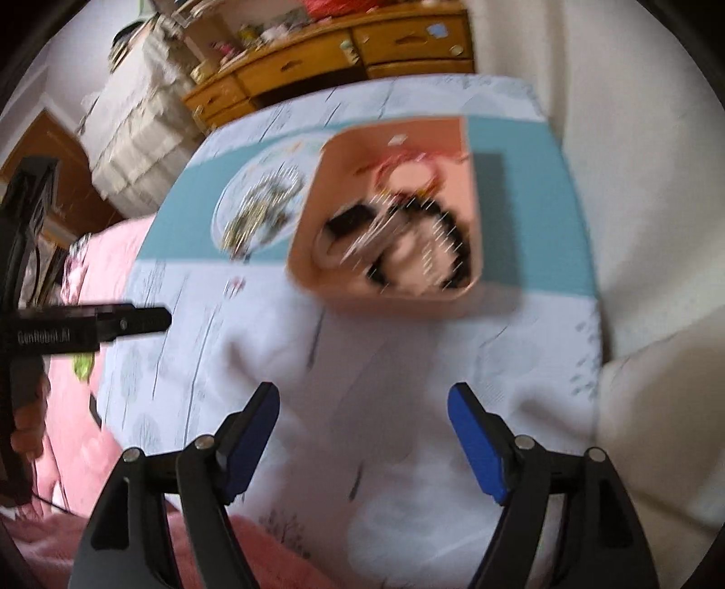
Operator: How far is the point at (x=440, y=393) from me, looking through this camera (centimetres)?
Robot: 17.3 centimetres
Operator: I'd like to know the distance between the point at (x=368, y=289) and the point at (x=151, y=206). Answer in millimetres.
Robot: 2088 millimetres
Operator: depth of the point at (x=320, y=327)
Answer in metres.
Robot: 0.216 metres
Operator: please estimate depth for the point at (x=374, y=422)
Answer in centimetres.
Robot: 17.9 centimetres
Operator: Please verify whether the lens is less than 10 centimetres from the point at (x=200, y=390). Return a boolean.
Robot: false
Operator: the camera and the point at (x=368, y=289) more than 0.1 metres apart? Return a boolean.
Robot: true
